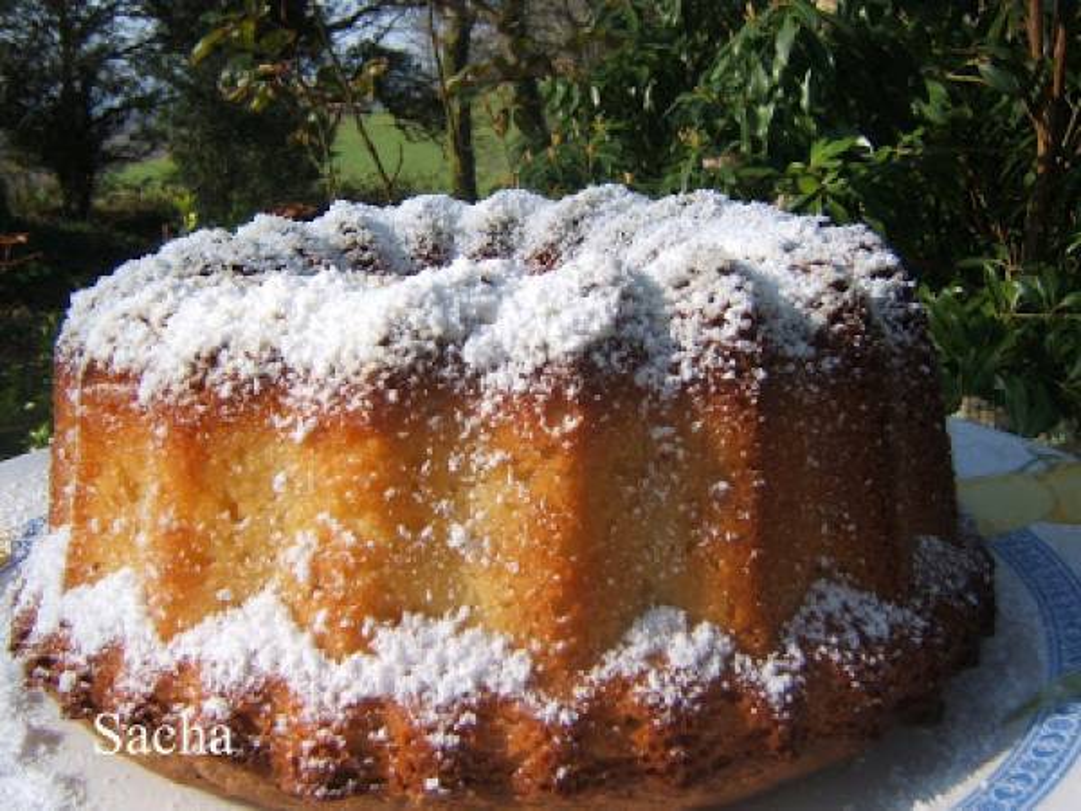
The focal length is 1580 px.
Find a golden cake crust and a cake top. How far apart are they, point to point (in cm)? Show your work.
Golden cake crust: pixel (503, 507), depth ≈ 36.9 cm
Cake top: pixel (490, 294), depth ≈ 38.3 cm
Gap in the image plane ≈ 5.1 cm
Depth gap = 38.3 - 36.9 = 1.4 cm
Straight-line distance = √(gap in the image plane² + depth gap²) = √(5.1² + 1.4²) = 5.3 cm
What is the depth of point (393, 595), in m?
0.371
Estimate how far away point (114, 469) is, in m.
0.403
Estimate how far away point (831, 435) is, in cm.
38.8
